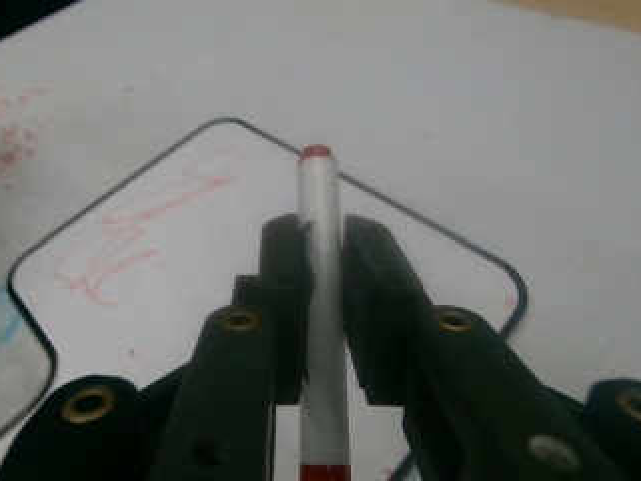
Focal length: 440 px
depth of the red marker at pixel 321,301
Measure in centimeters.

9.5

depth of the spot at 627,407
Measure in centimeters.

5.9

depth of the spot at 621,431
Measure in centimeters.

5.7

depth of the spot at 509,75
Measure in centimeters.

27.5

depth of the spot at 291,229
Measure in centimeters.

10.1

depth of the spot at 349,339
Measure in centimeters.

9.2

